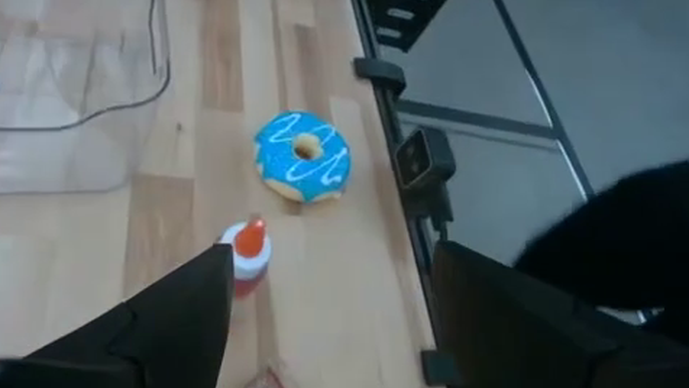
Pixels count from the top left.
**Question:** How wide is the donut where the fingers would close on it, in centimeters? Leave out the unit.
**Answer:** 8.0

**Question:** Estimate the camera's range to the donut. (in centimeters) Leave out the unit.
**Answer:** 40.2

